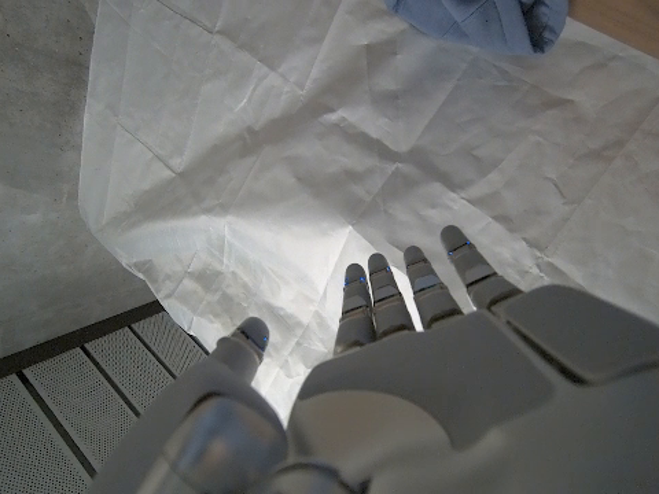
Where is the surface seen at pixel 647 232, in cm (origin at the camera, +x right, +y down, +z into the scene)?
(39.0, -1.6, 35.7)

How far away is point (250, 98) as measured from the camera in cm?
63.0

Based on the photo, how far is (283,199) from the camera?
556 millimetres

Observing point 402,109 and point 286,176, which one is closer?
point 402,109

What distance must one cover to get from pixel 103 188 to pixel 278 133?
67.2 centimetres

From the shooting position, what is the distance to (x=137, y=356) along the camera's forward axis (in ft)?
4.517

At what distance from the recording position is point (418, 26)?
464 millimetres

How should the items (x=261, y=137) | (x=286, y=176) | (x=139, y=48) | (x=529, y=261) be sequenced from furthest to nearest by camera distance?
(x=139, y=48)
(x=261, y=137)
(x=286, y=176)
(x=529, y=261)

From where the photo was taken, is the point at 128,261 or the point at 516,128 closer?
the point at 516,128

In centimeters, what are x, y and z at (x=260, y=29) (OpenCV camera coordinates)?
(-13.1, -38.3, 60.2)

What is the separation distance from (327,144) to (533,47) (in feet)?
1.004

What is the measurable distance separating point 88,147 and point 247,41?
0.630m

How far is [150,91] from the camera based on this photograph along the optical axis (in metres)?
0.778

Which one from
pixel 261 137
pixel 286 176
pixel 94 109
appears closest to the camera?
pixel 286 176

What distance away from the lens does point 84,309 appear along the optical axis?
131.8 cm

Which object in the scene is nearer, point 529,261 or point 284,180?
point 529,261

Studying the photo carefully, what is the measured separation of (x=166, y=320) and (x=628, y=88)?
5.848 feet

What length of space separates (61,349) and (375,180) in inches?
57.65

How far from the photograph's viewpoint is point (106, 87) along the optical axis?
84.6 centimetres

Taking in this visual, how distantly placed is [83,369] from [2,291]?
385mm

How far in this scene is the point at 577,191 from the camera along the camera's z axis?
384 millimetres

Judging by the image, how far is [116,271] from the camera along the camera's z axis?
4.388 ft

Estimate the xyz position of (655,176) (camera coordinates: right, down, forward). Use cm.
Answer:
(40.0, -7.9, 35.8)
